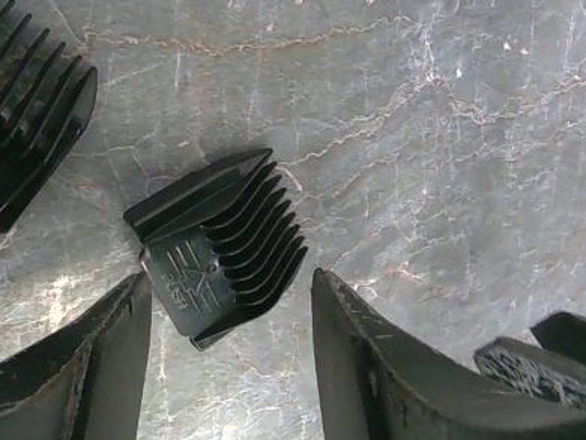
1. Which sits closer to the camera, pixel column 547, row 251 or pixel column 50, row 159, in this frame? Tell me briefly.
Pixel column 50, row 159 is closer.
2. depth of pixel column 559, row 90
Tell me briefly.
About 25.2 centimetres from the camera.
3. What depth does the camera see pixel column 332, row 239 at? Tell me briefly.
20.6 centimetres, roughly.
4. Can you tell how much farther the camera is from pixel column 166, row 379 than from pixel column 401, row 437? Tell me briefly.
Around 11.1 centimetres, I think.
